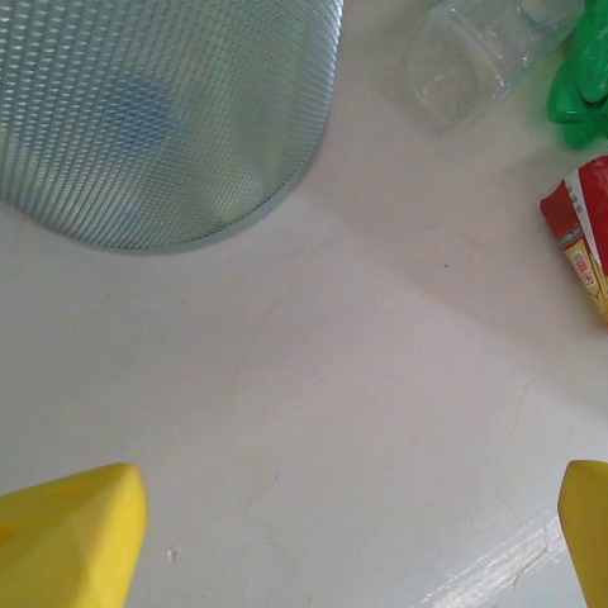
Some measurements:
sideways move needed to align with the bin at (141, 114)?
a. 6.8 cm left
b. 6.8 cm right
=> a. 6.8 cm left
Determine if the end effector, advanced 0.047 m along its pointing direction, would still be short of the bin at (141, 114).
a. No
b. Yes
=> b. Yes
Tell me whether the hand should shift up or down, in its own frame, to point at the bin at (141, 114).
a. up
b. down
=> a. up
